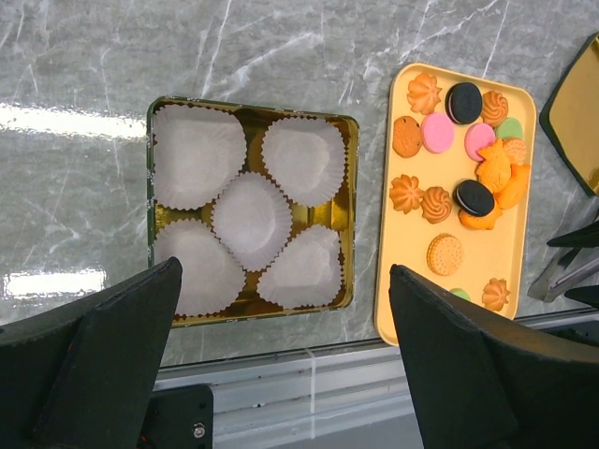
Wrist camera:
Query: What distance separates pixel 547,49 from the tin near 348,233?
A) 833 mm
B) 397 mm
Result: B) 397 mm
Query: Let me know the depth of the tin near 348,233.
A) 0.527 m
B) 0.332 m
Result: B) 0.332 m
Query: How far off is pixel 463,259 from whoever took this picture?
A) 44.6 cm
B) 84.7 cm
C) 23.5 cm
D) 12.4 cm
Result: A) 44.6 cm
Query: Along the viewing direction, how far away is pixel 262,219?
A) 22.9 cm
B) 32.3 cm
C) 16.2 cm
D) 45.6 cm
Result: B) 32.3 cm
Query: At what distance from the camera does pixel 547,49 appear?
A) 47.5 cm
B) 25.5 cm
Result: A) 47.5 cm
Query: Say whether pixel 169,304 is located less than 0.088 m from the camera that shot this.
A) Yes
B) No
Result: B) No
